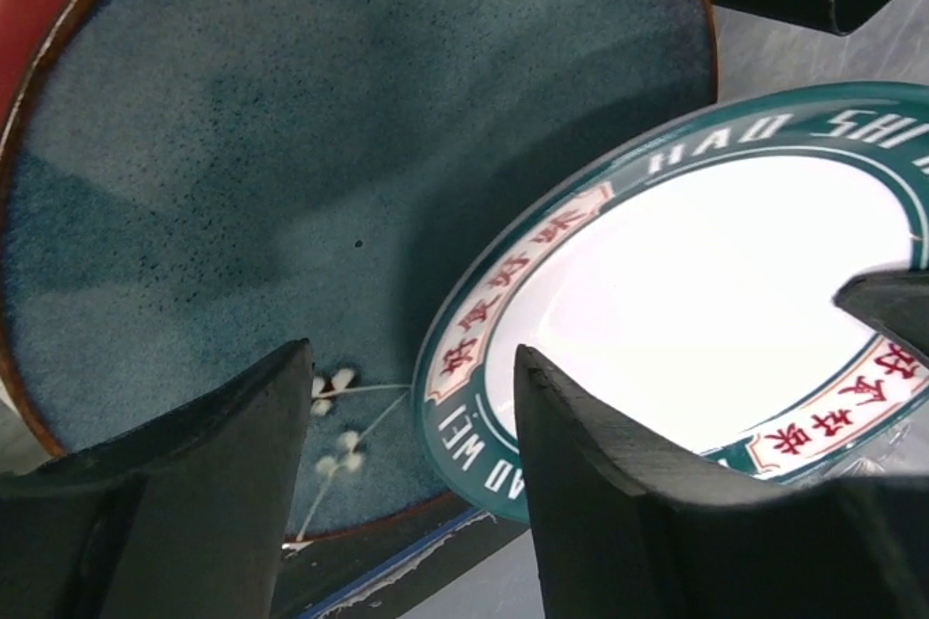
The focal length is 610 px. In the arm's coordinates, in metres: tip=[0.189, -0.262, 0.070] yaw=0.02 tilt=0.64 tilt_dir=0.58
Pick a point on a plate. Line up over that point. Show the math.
Plate: pixel (663, 275)
Where the gripper would land: (349, 289)
Offset right in the picture ~ 0.094 m
Offset up in the picture ~ -0.007 m, after correcting for the viewing angle (in raw pixels, the point is above the landing spot)
Picture right, in the arm's axes = (cos(yaw), sin(yaw)) = (cos(0.02), sin(0.02)) = (1.000, 0.020)
Picture up, in the arm's axes = (-sin(yaw), cos(yaw)) = (-0.020, 1.000)
Move = offset right * picture right + offset up * picture up = 0.094 * (1.000, 0.020) + (-0.007) * (-0.020, 1.000) = (0.094, -0.005) m
Goal = tip + move = (0.189, -0.262) + (0.094, -0.005) = (0.283, -0.267) m
Length of the move = sqrt(0.094**2 + (-0.005)**2) = 0.094 m
Lined up before moving (within 0.02 m)? 0.094 >= 0.02, so no
